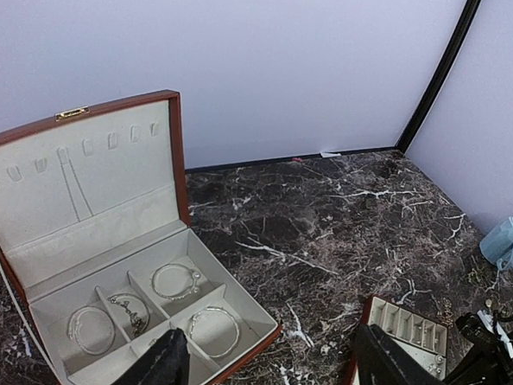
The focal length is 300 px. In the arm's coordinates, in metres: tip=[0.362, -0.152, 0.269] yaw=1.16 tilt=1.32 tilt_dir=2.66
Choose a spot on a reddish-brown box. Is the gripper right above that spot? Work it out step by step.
Reddish-brown box: at (175, 163)
Where the gripper would land: below the image
Error right in the image ≈ -0.083 m
Error up in the image ≈ 0.240 m
Image right, in the arm's axes = (cos(yaw), sin(yaw)) = (cos(1.16), sin(1.16)) = (0.399, 0.917)
Image up, in the arm's axes = (-sin(yaw), cos(yaw)) = (-0.917, 0.399)
Move = error right · image right + error up · image up = -0.083 · (0.399, 0.917) + 0.240 · (-0.917, 0.399) = (-0.253, 0.020) m
Target = tip + move = (0.362, -0.152) + (-0.253, 0.020) = (0.109, -0.132) m
Length of the move = √((-0.253)² + 0.020²) = 0.254 m
Lined up (within 0.02 m)? 0.254 ≥ 0.02, so no
